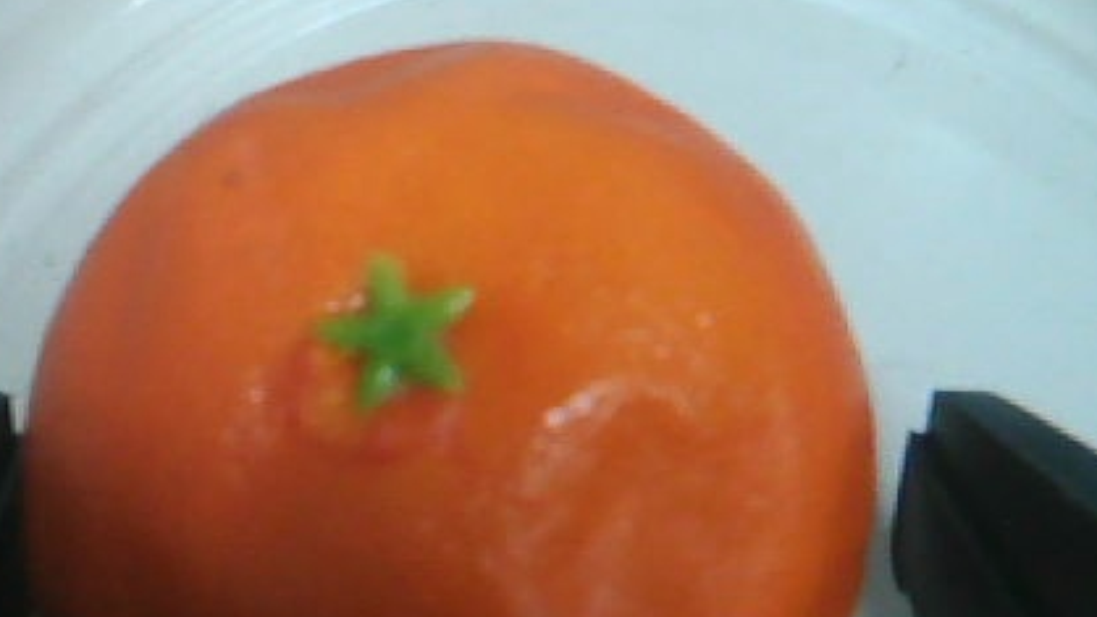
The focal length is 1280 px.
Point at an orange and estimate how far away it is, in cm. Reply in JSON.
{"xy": [452, 450], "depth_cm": 7.6}
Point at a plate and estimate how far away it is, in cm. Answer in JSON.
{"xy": [990, 56], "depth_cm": 16.6}
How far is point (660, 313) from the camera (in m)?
0.081
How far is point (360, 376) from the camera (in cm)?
7.9
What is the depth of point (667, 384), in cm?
7.9
